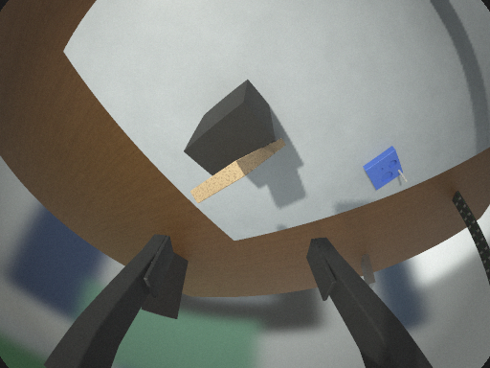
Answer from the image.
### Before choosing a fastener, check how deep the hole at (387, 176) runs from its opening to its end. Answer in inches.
Approx. 0.2 inches.

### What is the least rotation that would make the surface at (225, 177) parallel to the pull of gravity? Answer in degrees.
Approx. 60°.

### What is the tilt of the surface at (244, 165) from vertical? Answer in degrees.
Approx. 1°.

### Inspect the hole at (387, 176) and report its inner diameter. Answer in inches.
Approx. 1.0 inches.

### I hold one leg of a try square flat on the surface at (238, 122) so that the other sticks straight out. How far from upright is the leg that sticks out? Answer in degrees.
Approx. 0°.

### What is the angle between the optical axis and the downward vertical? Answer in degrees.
Approx. 44°.

